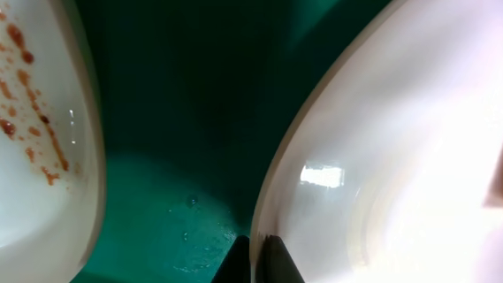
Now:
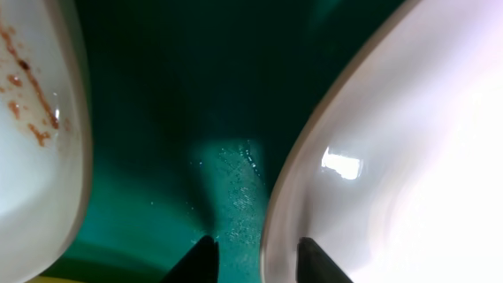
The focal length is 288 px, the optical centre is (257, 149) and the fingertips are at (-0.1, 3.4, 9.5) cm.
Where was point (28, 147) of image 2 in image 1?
[39, 186]
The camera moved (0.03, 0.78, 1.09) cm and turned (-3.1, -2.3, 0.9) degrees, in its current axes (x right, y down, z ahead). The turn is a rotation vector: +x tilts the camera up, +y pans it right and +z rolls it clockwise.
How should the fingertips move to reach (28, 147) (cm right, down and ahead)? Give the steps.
In image 1: (39, 186)
Lens distortion: small
Corrected for the turn = (39, 186) rotated by (3.1, 2.3, -0.9) degrees = (58, 173)
Shift in x = 58 - 28 = 30 px
Pixels from centre = 58 - 257 = -199 px
Depth = (focal length * move right - pixels from centre * move ahead) / shift = (288 * 0.03 - (-199) * 1.09) / 30 = (8.64 - (-216.91)) / 30 = 225.55 / 30 = 7.5 cm
Right of the camera = (x - centre x) * depth / focal length = (28 - 257) * 7.5 / 288 = -6.0 cm
Down from the camera = (y - centre y) * depth / focal length = (147 - 149) * 7.5 / 288 = -0.1 cm
Offset = (right, down, depth) - fingertips = (-6.0, -0.1, 7.5) - (-0.1, 3.4, 9.5) = (-5.9, -3.5, -2.0) cm
Would the fingertips close on that exact spot? no
